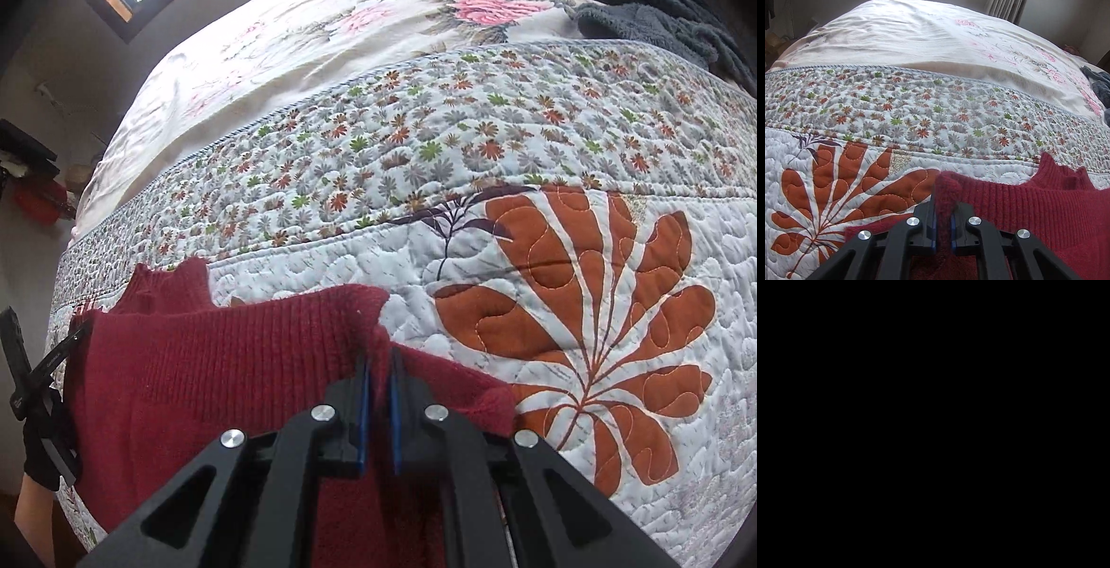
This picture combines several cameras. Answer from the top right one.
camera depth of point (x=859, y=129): 161 mm.
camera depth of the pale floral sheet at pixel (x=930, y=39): 358 mm.
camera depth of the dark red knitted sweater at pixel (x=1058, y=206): 118 mm.
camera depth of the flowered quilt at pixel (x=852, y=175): 129 mm.
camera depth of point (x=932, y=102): 212 mm.
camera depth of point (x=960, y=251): 63 mm.
